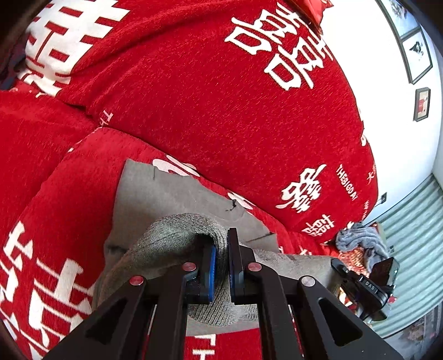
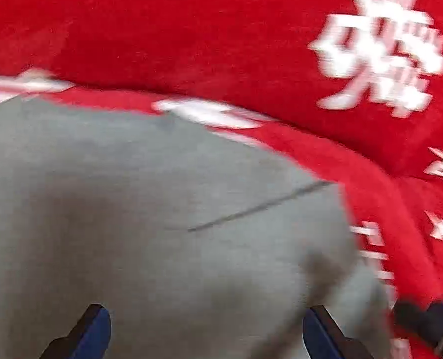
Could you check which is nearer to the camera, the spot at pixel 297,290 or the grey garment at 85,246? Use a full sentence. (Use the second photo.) For the spot at pixel 297,290 versus the grey garment at 85,246, closer to the camera is the grey garment at 85,246.
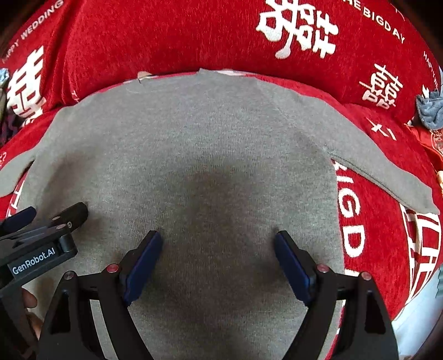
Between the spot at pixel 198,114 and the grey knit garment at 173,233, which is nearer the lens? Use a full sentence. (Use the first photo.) For the grey knit garment at 173,233 versus the spot at pixel 198,114, closer to the camera is the grey knit garment at 173,233.
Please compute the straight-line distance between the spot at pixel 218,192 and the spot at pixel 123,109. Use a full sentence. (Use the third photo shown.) The straight-line distance between the spot at pixel 218,192 and the spot at pixel 123,109 is 20.1 centimeters.
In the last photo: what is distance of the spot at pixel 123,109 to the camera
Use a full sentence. As far as I can tell, the spot at pixel 123,109 is 20.5 centimeters from the camera.
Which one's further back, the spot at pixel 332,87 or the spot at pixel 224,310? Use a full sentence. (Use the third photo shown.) Of the spot at pixel 332,87 and the spot at pixel 224,310, the camera is farther from the spot at pixel 332,87.
